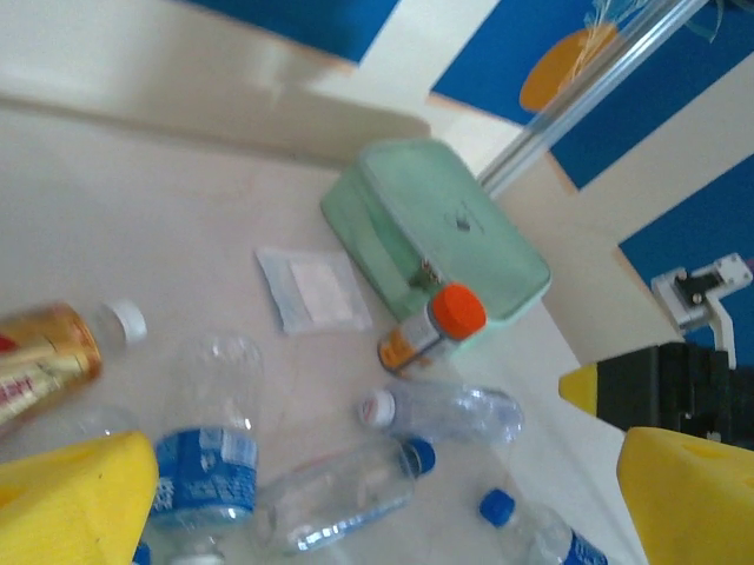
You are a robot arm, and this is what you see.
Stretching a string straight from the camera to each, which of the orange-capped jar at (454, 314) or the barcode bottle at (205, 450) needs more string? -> the orange-capped jar
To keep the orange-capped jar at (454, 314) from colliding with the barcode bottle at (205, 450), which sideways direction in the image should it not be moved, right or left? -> left
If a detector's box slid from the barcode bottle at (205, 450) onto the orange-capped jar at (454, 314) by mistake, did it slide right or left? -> right
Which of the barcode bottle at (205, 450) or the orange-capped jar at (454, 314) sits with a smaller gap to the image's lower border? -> the barcode bottle
